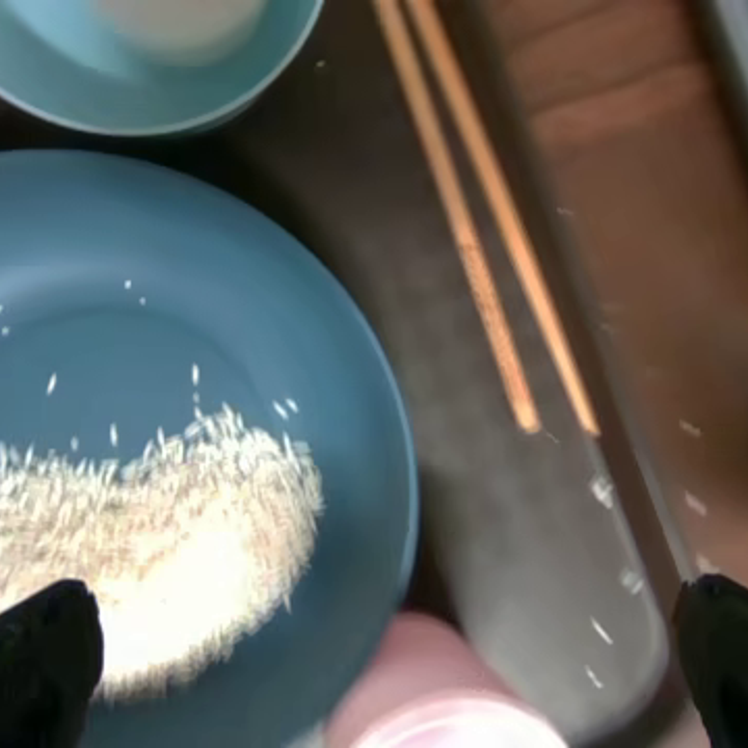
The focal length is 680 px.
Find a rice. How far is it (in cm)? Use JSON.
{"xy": [179, 528], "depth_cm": 23.9}
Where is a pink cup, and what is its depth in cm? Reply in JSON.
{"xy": [429, 699], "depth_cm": 17.9}
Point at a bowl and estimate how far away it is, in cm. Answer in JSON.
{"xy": [44, 50], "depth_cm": 20.5}
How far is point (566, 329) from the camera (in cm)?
25.7
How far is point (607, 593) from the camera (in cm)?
27.0
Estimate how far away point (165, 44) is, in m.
0.211
